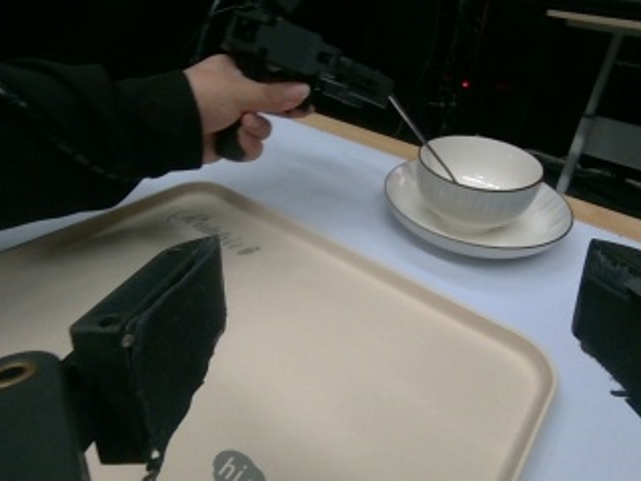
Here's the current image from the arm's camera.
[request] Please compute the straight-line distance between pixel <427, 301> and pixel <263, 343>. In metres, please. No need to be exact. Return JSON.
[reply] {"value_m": 0.13}
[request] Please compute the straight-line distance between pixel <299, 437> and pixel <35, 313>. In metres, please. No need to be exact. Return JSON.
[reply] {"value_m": 0.21}
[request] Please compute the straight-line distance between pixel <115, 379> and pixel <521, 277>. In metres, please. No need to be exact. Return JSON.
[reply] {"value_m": 0.36}
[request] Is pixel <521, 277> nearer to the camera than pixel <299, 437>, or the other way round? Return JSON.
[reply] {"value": "pixel <299, 437>"}
